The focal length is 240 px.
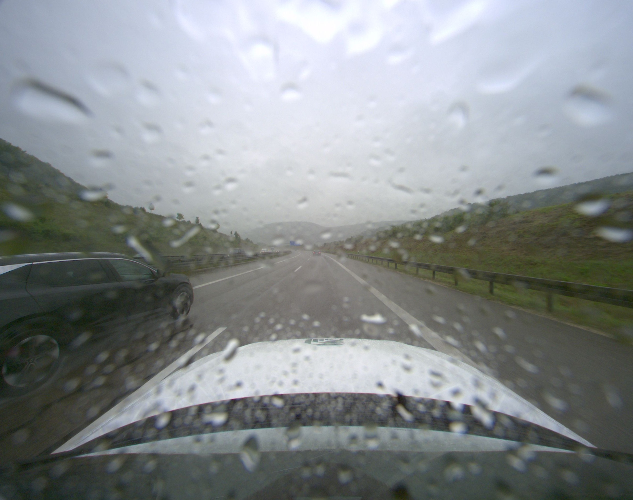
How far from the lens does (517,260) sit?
11802 mm

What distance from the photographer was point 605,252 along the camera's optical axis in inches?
345

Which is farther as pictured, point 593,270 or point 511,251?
point 511,251

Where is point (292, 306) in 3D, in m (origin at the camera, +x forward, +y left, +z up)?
(6.37, 0.77, -1.53)

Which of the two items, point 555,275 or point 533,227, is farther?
point 533,227

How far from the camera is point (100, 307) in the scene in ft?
11.0

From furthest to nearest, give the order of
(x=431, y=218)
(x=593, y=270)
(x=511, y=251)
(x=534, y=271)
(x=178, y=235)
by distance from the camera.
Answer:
(x=178, y=235), (x=431, y=218), (x=511, y=251), (x=534, y=271), (x=593, y=270)

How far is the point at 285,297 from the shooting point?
777 cm

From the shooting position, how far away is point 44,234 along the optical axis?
30.8 meters

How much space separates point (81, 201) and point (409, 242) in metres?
72.1

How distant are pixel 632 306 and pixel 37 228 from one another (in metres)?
48.6

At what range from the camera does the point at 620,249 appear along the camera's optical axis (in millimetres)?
8446

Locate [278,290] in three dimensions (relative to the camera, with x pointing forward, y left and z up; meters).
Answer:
(9.02, 1.63, -1.56)

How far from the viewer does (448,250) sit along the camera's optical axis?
1959cm

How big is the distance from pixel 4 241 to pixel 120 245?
15456 mm

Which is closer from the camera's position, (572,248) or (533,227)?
(572,248)

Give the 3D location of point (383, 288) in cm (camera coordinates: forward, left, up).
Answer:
(904, -238, -149)

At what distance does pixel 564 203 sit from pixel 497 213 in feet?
16.8

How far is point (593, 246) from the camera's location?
9504mm

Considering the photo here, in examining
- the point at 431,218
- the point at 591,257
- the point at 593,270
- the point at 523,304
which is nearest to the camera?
the point at 523,304

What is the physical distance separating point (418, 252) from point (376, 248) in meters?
21.6

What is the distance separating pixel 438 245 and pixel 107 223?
63483 millimetres

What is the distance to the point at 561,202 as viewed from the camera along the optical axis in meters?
17.6
